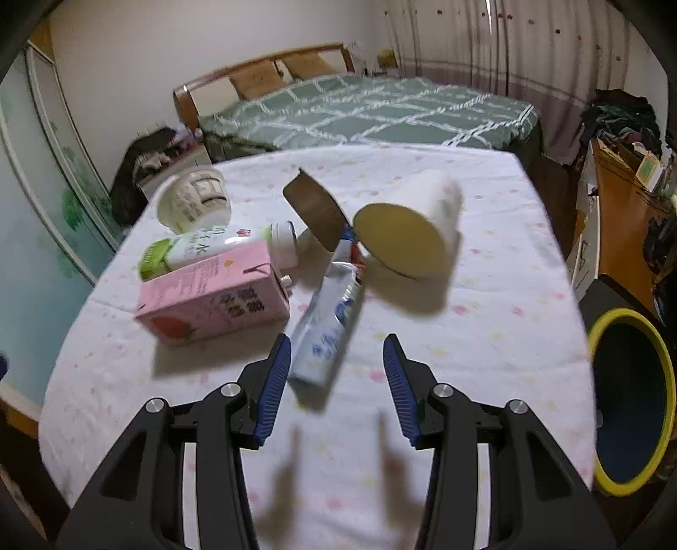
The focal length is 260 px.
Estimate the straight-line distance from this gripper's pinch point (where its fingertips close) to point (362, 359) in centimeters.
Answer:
4.7

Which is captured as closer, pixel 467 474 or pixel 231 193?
pixel 467 474

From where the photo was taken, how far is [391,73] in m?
2.505

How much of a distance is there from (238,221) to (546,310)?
1.114ft

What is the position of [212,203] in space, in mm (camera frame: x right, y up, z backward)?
(-131, 78, -246)

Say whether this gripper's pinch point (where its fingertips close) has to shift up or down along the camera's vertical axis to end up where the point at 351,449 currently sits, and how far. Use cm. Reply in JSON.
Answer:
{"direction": "down", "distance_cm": 6.7}

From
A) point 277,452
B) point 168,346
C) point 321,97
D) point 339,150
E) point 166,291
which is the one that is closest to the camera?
point 277,452

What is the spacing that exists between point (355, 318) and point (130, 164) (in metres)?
2.096

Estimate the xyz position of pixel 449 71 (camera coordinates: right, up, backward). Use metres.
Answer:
(1.250, 2.274, -1.998)

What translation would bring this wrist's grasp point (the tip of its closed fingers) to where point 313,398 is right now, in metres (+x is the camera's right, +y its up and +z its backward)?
(-0.016, -0.043, -0.027)

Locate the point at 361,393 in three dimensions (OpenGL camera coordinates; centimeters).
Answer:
(1.6, -7.4, -15.4)

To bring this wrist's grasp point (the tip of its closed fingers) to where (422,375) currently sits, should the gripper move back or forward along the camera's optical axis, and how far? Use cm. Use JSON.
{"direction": "back", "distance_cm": 4.2}

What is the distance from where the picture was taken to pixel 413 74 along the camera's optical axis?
7.537ft

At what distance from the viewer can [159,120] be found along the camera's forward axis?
1512 millimetres

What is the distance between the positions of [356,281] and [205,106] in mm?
2377

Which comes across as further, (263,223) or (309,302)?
(263,223)

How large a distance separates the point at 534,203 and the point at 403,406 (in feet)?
0.952

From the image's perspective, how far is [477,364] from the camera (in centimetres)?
15.0

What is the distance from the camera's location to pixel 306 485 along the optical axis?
4.64 inches

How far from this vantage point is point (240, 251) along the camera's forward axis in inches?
7.39

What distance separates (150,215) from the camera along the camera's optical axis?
0.387 m

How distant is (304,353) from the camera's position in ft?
0.517

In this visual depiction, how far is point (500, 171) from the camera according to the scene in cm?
26.9

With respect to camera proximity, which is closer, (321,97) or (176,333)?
(176,333)

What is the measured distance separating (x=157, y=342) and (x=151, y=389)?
0.159 ft

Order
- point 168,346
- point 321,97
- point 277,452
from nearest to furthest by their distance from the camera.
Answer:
point 277,452 → point 168,346 → point 321,97

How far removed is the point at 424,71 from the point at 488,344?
331.0 cm
